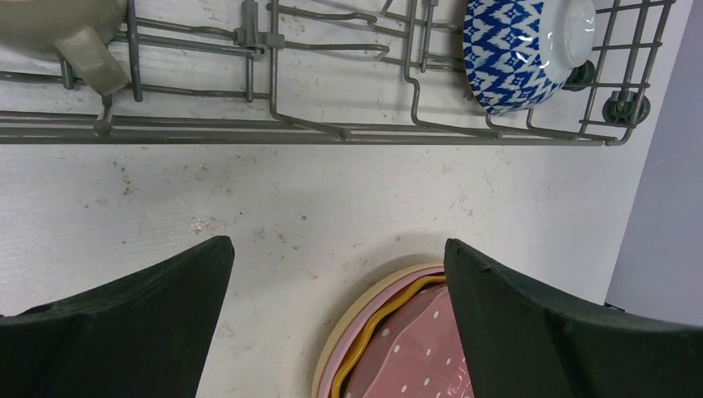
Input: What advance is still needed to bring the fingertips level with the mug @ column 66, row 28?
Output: 4.0 cm from the fingertips.
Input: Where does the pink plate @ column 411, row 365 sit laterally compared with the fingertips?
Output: Around 5.0 cm right.
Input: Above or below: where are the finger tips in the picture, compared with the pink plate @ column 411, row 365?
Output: The finger tips appear above the pink plate @ column 411, row 365 in the picture.
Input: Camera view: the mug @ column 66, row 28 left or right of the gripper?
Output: Left for the mug @ column 66, row 28.
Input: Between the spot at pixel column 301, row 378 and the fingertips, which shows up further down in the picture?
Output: In the picture, the spot at pixel column 301, row 378 appears further down.
